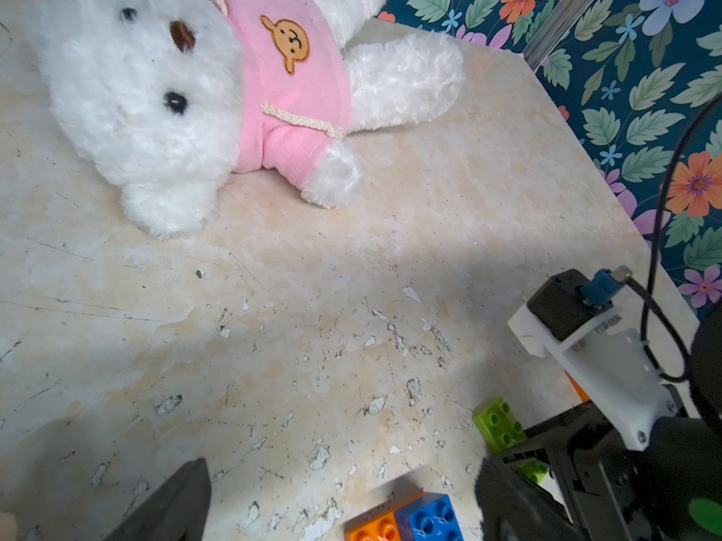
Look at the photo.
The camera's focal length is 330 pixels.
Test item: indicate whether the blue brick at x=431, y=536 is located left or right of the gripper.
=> With the gripper as reference, the blue brick at x=431, y=536 sits to the right.
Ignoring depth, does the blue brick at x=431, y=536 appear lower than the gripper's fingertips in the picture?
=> Yes.
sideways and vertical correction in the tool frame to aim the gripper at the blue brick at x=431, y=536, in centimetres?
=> To center the blue brick at x=431, y=536 on the tool axis, the gripper moves 4.9 centimetres to the right and 12.1 centimetres down.
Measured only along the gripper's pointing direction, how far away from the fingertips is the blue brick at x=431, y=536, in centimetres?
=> To be level with the blue brick at x=431, y=536, the gripper must still advance 4.9 centimetres.
